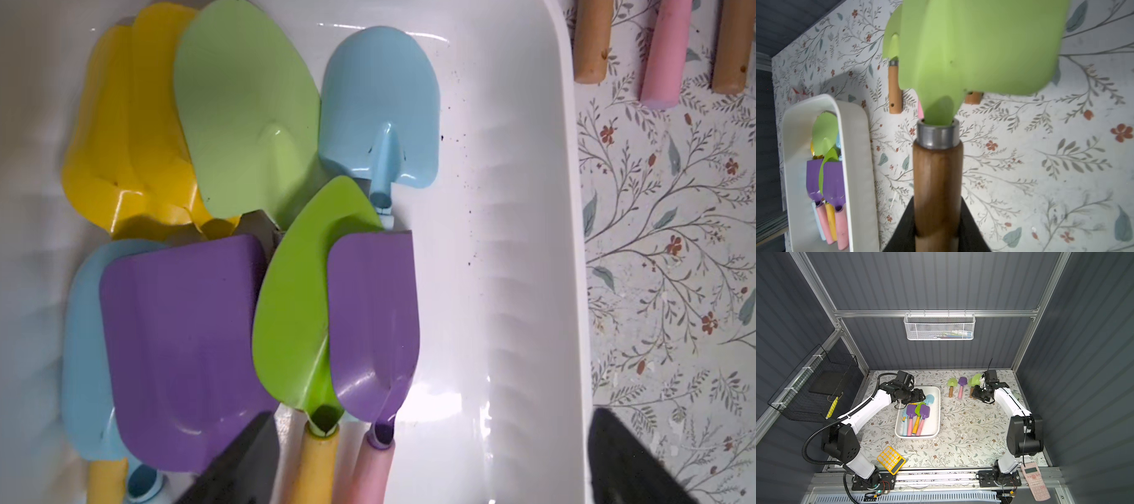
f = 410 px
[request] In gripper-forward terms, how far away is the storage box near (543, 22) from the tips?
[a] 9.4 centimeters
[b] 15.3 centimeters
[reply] [b]
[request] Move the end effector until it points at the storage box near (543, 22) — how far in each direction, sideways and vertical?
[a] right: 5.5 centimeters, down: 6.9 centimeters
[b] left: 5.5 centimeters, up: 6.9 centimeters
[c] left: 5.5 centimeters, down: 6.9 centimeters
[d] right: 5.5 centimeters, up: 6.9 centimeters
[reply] [d]
